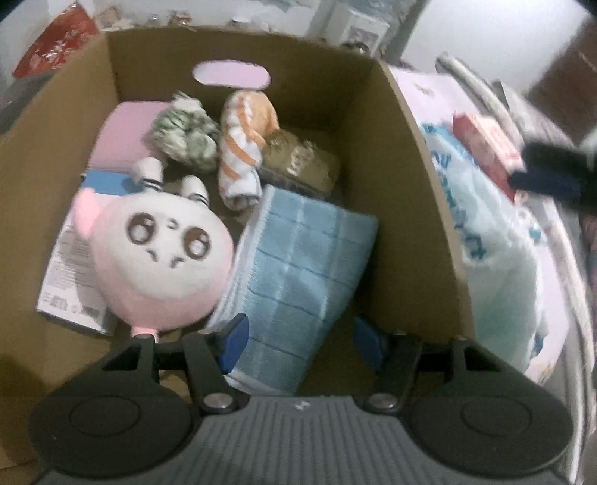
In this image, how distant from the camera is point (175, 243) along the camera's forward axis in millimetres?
139

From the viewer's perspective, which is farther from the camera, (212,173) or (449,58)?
(449,58)

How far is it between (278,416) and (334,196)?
22.5 centimetres

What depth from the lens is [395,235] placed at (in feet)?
0.588

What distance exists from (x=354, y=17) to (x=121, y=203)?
1643 millimetres

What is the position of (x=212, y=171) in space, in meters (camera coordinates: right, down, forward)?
(-0.079, -0.075, 0.232)

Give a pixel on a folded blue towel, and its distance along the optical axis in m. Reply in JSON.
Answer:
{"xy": [302, 269], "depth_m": 0.185}

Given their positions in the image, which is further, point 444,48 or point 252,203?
point 444,48

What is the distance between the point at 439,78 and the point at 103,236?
0.741 m

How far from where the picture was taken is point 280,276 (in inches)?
7.13

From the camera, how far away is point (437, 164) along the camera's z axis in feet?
0.726

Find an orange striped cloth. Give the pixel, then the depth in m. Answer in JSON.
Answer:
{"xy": [243, 149], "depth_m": 0.214}

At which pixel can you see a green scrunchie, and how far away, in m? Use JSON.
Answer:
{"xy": [183, 134], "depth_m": 0.201}

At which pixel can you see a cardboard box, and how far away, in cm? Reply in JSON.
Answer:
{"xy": [407, 209], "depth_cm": 17.0}

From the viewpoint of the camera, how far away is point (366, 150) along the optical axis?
228 mm

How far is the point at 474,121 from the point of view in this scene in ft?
1.296

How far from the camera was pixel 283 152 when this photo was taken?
23.9 cm

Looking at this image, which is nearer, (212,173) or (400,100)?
(400,100)

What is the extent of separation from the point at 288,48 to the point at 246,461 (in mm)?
287

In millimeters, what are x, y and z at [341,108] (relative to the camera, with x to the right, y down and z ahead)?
(44, -161, 275)

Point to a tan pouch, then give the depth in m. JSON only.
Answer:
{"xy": [299, 164], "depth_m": 0.240}

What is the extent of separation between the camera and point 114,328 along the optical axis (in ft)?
0.538
